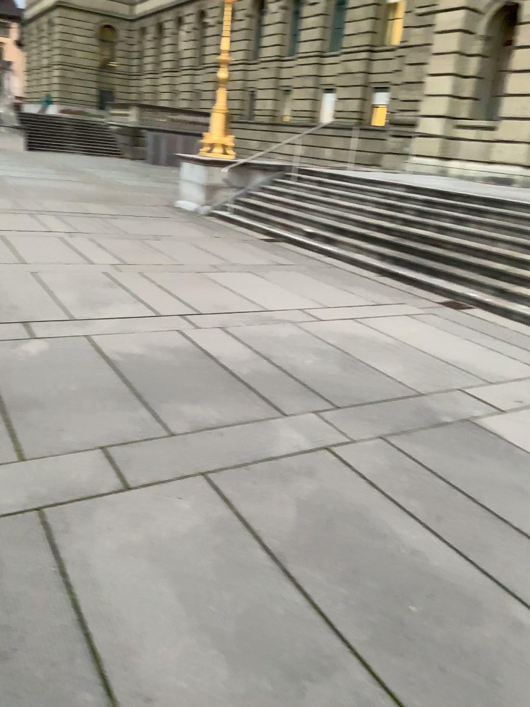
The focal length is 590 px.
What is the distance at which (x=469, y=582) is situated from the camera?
225cm

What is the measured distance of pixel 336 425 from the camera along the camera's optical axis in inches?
136

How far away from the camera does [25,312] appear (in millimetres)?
4652

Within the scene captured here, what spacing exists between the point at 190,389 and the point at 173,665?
2075 mm

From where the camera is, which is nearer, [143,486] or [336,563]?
[336,563]

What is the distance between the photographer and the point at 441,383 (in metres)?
4.28

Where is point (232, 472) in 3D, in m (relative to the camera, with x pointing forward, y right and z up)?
(2.82, -0.15, -0.61)

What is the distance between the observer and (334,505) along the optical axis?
2646 millimetres

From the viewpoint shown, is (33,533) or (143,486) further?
(143,486)

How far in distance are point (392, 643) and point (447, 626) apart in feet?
0.77

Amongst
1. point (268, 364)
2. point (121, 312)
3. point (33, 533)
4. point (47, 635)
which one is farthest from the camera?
point (121, 312)

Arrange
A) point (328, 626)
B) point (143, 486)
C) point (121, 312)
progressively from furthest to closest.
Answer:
point (121, 312), point (143, 486), point (328, 626)

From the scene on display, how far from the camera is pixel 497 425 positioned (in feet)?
12.3

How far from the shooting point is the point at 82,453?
9.31ft

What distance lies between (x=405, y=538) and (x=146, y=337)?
2.69 metres

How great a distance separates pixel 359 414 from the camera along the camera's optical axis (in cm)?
363

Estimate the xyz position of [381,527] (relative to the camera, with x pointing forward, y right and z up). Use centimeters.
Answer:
(253, 50, -78)

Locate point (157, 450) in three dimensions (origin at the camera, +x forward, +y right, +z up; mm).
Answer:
(2939, -535, -524)

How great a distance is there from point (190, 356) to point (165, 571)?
2.26m

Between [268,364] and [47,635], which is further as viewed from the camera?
[268,364]

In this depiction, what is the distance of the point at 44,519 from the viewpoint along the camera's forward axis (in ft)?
7.63

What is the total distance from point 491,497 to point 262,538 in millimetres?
1240

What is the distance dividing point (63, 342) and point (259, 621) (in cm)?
282
